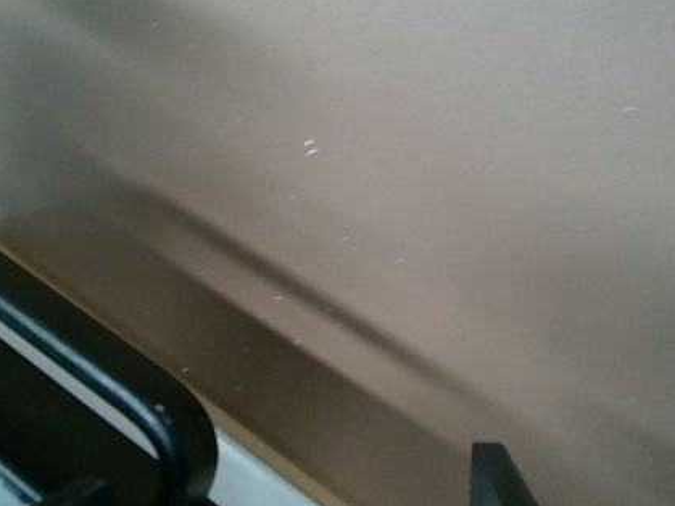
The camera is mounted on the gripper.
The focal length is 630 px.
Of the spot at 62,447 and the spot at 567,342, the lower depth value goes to the spot at 62,447.
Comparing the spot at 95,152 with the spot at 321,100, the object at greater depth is the spot at 95,152.
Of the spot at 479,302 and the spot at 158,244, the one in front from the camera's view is the spot at 479,302.
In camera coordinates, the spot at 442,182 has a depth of 249 mm.
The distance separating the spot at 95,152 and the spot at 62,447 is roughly 185 mm.
